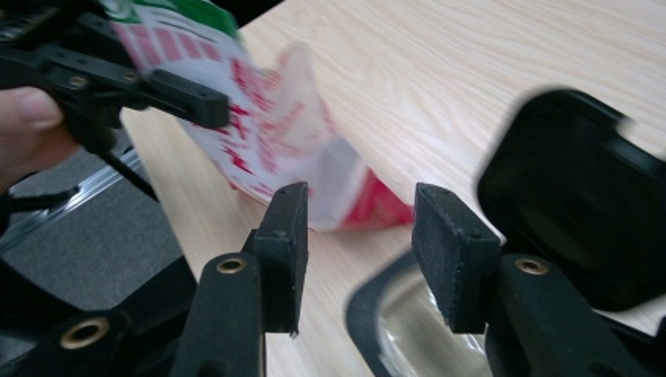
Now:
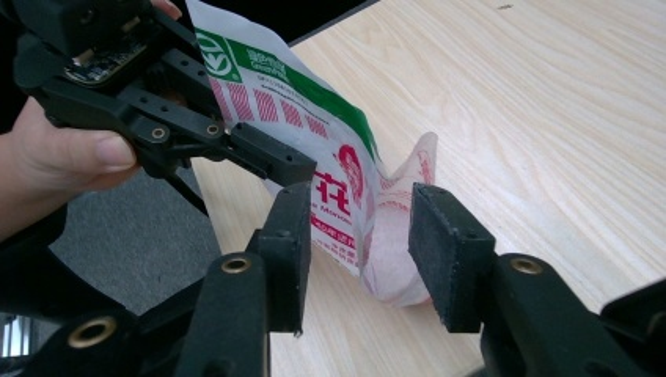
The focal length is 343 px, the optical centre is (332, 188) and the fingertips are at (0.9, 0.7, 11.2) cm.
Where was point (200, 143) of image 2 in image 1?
[120, 91]
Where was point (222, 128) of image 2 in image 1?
[139, 75]
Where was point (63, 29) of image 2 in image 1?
out of view
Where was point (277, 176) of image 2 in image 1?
[196, 115]
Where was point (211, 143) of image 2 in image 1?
[131, 90]
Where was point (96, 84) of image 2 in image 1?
[11, 41]
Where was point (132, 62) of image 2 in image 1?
[47, 23]
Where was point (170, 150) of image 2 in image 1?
[92, 98]
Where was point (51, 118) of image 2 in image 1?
out of view
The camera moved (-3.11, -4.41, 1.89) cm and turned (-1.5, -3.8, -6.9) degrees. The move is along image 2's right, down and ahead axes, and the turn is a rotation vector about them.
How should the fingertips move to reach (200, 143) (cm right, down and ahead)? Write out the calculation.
In image 1: (120, 91)
Lens distortion: small
Without the rotation = (120, 91) rotated by (1.5, 3.8, 6.9) degrees = (162, 62)
Disparity in y = 62 - 143 = -81 px
Pixels from centre = 62 - 188 = -126 px
Depth = (focal length * move down - pixels from centre * move ahead) / disparity = (343 * (-4.41) - (-126) * 1.89) / (-81) = (-1512.63 - (-238.14)) / (-81) = -1274.49 / (-81) = 15.7 cm
Right of the camera = (x - centre x) * depth / focal length = (200 - 332) * 15.7 / 343 = -6.0 cm
Down from the camera = (y - centre y) * depth / focal length = (143 - 188) * 15.7 / 343 = -2.1 cm
From the fingertips = (right, down, depth) - fingertips = (-6.0, -2.1, 15.7) - (0.9, 0.7, 11.2) = (-6.9, -2.8, 4.5) cm
Between the fingers? no
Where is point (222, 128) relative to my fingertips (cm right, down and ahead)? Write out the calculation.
In image 1: (139, 75)
Lens distortion: small
Without the rotation = (139, 75) rotated by (1.5, 3.8, 6.9) degrees = (181, 48)
Disparity in y = 48 - 128 = -80 px
Pixels from centre = 48 - 188 = -140 px
Depth = (focal length * move down - pixels from centre * move ahead) / disparity = (343 * (-4.41) - (-140) * 1.89) / (-80) = (-1512.63 - (-264.6)) / (-80) = -1248.03 / (-80) = 15.6 cm
Right of the camera = (x - centre x) * depth / focal length = (222 - 332) * 15.6 / 343 = -5.0 cm
Down from the camera = (y - centre y) * depth / focal length = (128 - 188) * 15.6 / 343 = -2.7 cm
From the fingertips = (right, down, depth) - fingertips = (-5.0, -2.7, 15.6) - (0.9, 0.7, 11.2) = (-5.9, -3.4, 4.4) cm
Between the fingers? no
